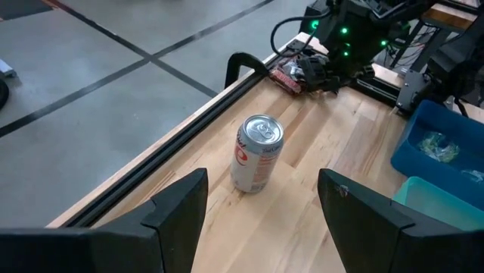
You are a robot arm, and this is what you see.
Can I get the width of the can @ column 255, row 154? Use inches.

Roughly 2.4 in.

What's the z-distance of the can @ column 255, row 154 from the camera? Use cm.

Roughly 32.2 cm.

